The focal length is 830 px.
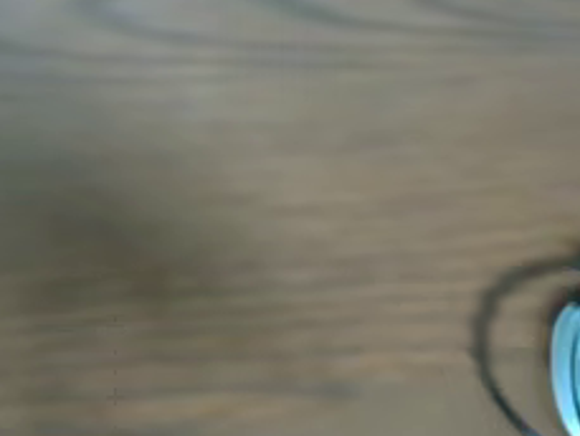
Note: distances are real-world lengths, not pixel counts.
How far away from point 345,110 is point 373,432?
184 mm

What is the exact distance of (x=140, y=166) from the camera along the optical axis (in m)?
0.435

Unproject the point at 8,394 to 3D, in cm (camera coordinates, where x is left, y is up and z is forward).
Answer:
(12.2, -7.7, 37.0)

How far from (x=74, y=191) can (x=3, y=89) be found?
7.1cm

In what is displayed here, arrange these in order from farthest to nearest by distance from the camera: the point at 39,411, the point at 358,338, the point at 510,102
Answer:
the point at 510,102, the point at 358,338, the point at 39,411

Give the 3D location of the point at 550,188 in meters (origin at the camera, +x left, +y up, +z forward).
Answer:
(-0.152, 0.017, 0.468)

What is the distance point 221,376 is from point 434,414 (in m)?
0.104

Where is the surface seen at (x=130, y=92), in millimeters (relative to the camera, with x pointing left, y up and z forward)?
(84, 67, 455)

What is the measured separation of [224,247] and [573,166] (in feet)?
0.703

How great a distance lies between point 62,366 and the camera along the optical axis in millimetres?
379

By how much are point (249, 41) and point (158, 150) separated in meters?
0.093

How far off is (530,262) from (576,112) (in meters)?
0.115

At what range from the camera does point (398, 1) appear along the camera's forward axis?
518 mm

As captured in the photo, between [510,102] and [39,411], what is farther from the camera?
[510,102]

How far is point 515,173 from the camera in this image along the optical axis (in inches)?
18.45

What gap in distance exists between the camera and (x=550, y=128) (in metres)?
0.489

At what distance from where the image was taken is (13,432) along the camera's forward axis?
1.191 ft

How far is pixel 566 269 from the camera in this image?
442mm

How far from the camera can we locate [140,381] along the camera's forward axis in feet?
1.250

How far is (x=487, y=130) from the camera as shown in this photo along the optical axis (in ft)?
1.576

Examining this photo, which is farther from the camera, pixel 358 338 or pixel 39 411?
pixel 358 338

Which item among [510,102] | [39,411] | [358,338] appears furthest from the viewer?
[510,102]
